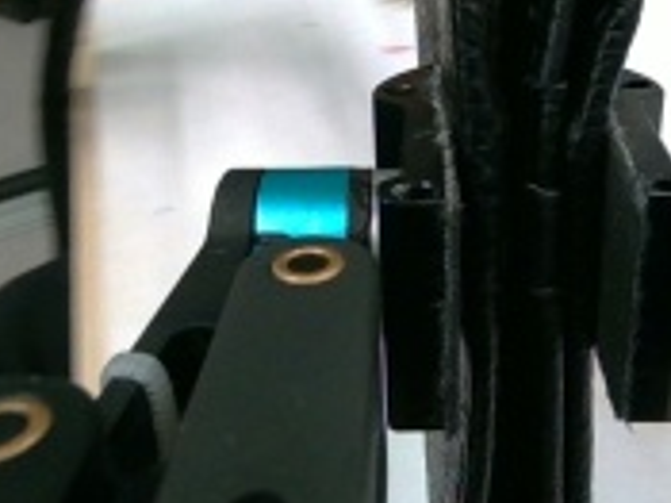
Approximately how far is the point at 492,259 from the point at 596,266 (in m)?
0.01

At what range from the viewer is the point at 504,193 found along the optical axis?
0.307ft

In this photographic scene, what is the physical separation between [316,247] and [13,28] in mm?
2317

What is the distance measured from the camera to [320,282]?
0.07 meters

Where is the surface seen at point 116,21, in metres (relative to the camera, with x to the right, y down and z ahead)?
(-0.124, -0.133, 0.489)

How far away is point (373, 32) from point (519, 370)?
1.091 ft

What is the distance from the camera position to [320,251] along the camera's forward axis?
7.8cm

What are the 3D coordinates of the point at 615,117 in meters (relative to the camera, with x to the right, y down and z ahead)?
(0.033, -0.016, 0.094)

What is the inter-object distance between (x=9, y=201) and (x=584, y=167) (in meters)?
1.62

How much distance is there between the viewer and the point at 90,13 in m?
0.50

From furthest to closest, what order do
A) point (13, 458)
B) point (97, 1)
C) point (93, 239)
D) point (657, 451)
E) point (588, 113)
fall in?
point (97, 1), point (93, 239), point (657, 451), point (588, 113), point (13, 458)

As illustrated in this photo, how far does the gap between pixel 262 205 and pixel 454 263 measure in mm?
22

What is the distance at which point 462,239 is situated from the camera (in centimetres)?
9.5

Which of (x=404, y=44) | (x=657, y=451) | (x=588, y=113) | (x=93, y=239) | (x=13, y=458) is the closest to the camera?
(x=13, y=458)

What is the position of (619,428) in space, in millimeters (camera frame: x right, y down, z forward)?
(76, 47, 219)

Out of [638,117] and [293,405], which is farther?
[638,117]

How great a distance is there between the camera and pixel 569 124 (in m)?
0.09

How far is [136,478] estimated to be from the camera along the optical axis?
70 mm

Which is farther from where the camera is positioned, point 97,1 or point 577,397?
point 97,1

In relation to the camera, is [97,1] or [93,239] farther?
[97,1]

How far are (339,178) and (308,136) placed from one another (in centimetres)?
26.5

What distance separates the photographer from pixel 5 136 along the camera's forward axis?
69.67 inches

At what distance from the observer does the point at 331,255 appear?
7.8cm
